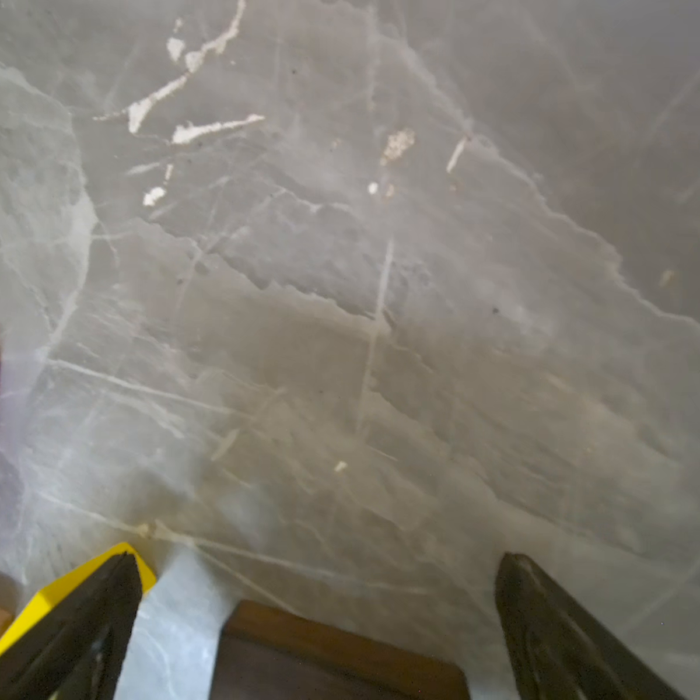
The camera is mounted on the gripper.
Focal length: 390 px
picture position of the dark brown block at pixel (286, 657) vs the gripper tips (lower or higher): lower
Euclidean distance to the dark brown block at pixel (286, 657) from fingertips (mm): 16
